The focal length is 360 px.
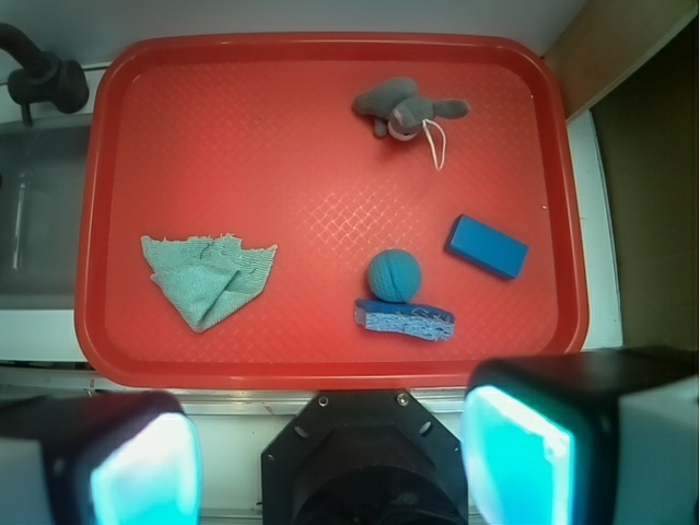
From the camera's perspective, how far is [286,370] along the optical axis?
28.7 centimetres

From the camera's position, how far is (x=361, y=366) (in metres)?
0.287

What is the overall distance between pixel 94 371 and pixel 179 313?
0.090m

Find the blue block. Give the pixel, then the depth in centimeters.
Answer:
[487, 245], 28.9 centimeters

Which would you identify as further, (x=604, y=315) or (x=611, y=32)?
(x=604, y=315)

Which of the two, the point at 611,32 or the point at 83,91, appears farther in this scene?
the point at 83,91

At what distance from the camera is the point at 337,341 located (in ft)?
0.968

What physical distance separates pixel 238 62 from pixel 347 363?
282 mm

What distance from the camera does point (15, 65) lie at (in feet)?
0.986

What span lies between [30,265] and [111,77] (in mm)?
183

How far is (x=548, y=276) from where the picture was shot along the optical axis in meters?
0.302

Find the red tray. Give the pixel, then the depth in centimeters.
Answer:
(108, 164), 30.6 centimeters

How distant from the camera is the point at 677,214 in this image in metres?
0.255

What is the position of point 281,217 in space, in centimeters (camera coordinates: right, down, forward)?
(-4.3, -4.3, 30.5)

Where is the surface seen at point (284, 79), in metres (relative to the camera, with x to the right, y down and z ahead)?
(-0.043, -0.169, 0.317)

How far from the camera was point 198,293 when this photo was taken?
278 mm

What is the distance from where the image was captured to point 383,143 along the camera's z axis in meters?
0.311

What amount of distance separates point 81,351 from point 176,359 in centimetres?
8.5
